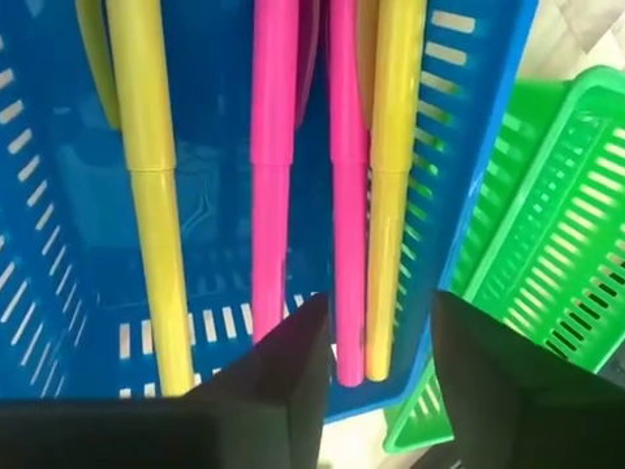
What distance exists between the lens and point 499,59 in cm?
8.6

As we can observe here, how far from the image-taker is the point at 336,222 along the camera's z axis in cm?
12.7

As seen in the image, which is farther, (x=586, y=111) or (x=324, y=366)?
(x=586, y=111)

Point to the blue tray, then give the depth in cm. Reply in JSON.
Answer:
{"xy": [8, 207], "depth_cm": 9.9}

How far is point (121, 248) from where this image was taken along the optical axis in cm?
14.3

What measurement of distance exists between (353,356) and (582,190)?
0.141 m

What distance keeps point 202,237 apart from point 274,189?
46 millimetres

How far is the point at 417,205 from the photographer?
119 millimetres

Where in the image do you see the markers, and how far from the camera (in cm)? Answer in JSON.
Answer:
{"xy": [271, 170], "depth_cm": 11.4}

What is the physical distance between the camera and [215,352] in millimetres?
150

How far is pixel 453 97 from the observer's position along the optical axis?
9.9 cm

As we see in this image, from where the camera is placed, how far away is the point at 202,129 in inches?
5.12

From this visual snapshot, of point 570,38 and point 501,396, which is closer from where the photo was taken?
point 501,396

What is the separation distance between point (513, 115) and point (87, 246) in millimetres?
135

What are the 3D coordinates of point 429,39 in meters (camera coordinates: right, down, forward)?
(0.029, -0.048, 0.102)

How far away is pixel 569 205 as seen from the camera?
19.7 centimetres

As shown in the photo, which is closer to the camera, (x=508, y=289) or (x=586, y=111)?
(x=586, y=111)

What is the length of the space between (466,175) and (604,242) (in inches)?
5.13

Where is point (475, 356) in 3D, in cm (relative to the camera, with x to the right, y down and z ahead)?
(3.1, 2.3, 7.6)
